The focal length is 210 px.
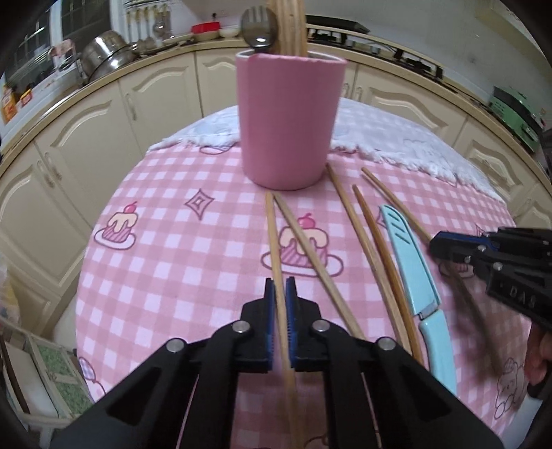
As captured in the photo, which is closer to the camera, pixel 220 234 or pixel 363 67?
pixel 220 234

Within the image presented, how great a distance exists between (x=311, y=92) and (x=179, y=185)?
138mm

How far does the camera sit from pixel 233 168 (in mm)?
193

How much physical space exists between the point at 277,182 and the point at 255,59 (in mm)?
99

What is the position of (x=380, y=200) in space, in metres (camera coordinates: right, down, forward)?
(0.093, -0.028, 0.178)

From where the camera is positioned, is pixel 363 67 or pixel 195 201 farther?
pixel 363 67

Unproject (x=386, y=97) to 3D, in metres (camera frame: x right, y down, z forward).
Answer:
(0.359, -0.444, 0.539)

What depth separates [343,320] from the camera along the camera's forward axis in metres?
0.117

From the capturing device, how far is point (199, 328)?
11.0 cm

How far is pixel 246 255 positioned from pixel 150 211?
9.6 cm

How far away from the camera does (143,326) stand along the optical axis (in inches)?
4.14

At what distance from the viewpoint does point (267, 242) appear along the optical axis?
0.147 metres

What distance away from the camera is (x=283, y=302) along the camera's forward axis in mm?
122

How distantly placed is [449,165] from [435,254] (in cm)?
19.9

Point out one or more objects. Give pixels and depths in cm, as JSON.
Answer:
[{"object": "wooden chopstick", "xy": [273, 238], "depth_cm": 14.9}, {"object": "round table", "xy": [165, 269], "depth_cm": 13.0}, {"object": "pink cup", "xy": [289, 120], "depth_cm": 12.7}, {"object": "light blue knife", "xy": [412, 262], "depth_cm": 13.6}]

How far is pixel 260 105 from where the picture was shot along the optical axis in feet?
0.398

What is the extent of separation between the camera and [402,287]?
12.6cm

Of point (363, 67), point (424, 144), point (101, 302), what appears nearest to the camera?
point (101, 302)
